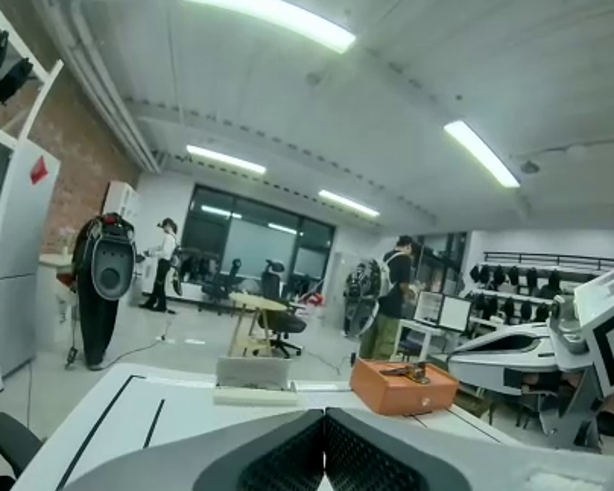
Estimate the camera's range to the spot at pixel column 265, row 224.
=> approx. 503.6 centimetres
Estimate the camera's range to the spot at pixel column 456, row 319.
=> approx. 245.5 centimetres
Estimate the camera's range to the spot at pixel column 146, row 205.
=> approx. 426.7 centimetres
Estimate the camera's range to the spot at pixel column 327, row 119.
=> approx. 266.9 centimetres
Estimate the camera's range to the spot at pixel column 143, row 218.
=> approx. 421.8 centimetres
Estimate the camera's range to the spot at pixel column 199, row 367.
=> approx. 191.7 centimetres
